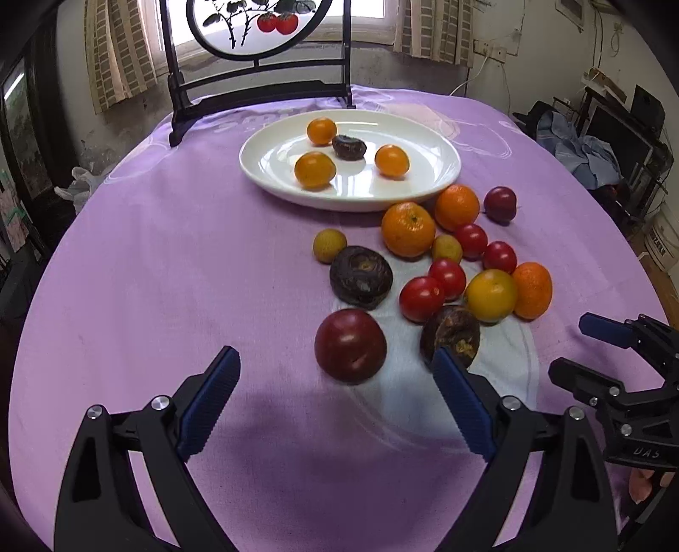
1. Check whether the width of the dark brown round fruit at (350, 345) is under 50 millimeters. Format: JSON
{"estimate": true}
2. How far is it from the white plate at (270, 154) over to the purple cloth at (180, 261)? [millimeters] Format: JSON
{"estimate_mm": 178}
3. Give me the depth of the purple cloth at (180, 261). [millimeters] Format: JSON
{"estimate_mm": 203}
